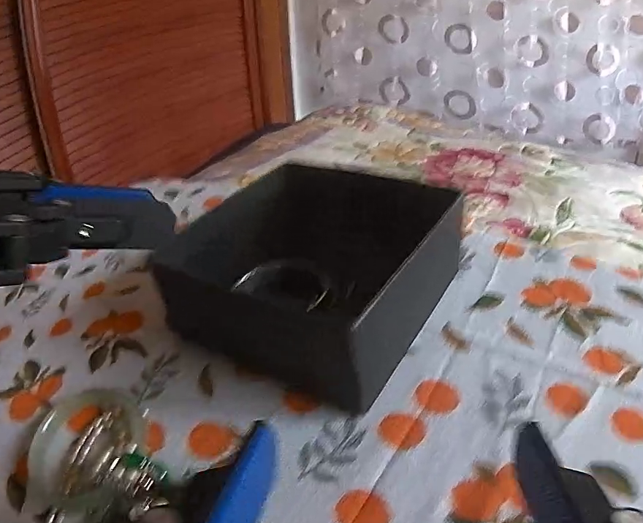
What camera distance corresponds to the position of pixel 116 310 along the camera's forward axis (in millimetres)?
286

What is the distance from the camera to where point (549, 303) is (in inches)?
9.36

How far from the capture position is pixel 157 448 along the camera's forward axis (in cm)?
19.0

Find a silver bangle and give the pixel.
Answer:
[281, 281]

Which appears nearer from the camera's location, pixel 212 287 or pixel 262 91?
pixel 212 287

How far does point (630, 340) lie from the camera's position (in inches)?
7.99

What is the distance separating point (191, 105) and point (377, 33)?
1241 millimetres

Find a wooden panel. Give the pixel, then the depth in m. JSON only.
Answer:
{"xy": [120, 7], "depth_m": 0.856}

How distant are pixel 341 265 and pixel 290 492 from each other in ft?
0.511

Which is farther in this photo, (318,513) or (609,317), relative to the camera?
(609,317)

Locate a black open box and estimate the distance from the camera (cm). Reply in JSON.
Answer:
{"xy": [318, 271], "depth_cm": 26.7}

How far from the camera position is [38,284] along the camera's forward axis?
33.5 cm

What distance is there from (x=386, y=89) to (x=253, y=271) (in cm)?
207.7

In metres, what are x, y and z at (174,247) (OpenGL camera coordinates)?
(-0.080, 0.009, -0.236)

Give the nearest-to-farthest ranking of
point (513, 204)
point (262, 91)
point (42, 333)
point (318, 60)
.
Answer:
point (42, 333), point (513, 204), point (262, 91), point (318, 60)

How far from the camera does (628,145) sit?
1.622 m

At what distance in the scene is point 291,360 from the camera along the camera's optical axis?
0.194 metres

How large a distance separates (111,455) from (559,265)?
28.6 centimetres

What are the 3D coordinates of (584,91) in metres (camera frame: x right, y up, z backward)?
(1.099, 0.784, -1.625)

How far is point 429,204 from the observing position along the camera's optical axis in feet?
0.834
